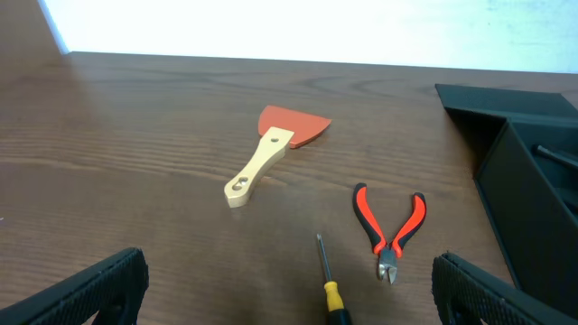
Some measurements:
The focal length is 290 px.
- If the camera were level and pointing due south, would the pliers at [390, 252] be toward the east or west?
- west
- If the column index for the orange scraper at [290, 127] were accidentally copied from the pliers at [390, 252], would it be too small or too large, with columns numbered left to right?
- too large
